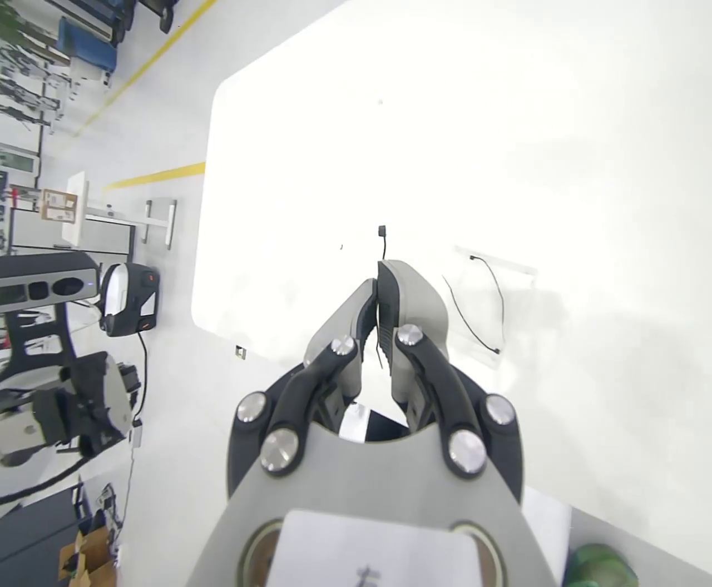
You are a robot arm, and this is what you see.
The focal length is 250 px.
**Question:** Depth to the point at column 463, row 280, please. Reply in plain English.
**Answer:** Estimated at 27.3 cm.

**Question:** Estimate the distance between the camera and the point at column 575, row 210. Reply in plain English.
**Answer:** The point at column 575, row 210 sits about 22.2 cm away.

**Question:** I'd like the distance from the camera to the point at column 152, row 168. Reply in plain English.
**Answer:** 268.3 cm or so.

